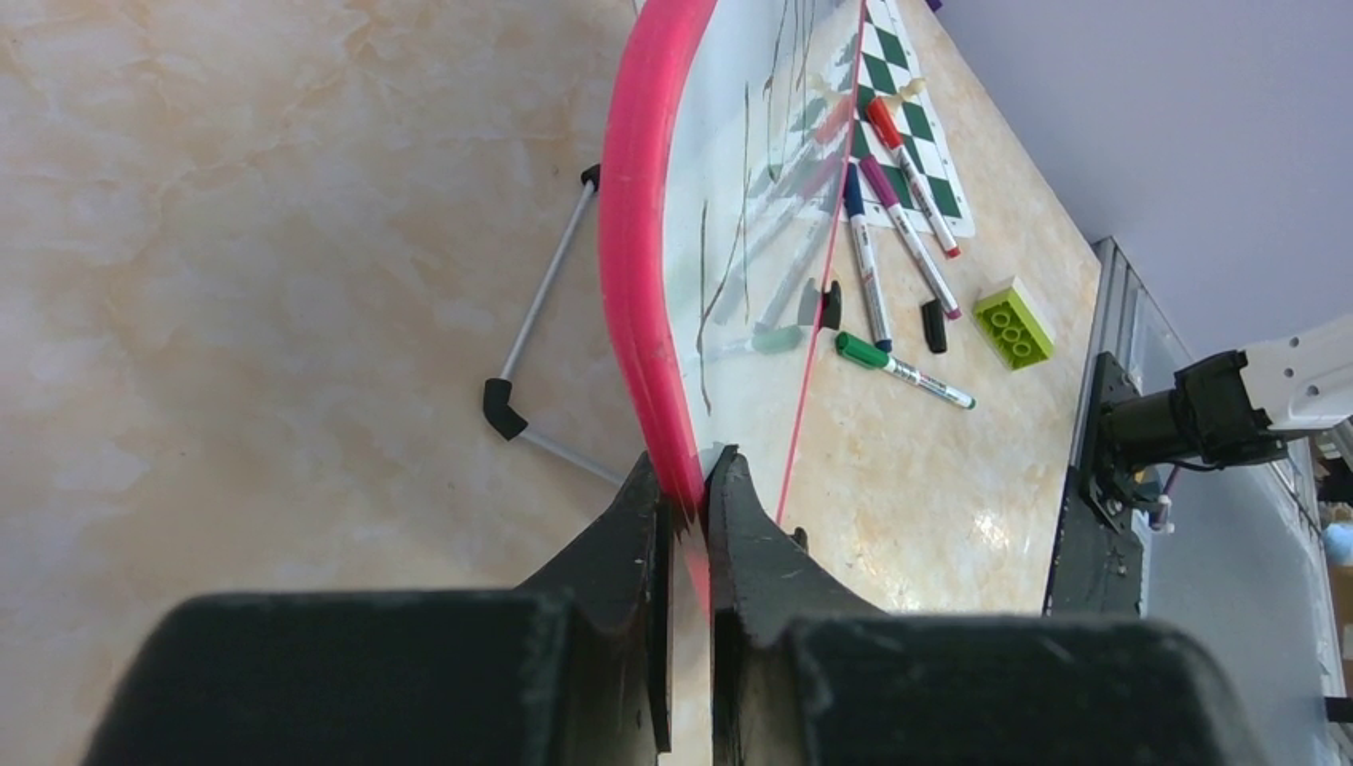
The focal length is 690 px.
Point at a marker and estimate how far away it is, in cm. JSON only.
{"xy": [871, 168], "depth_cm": 51.6}
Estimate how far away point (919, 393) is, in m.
0.478
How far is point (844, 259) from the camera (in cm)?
47.2
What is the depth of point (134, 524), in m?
0.203
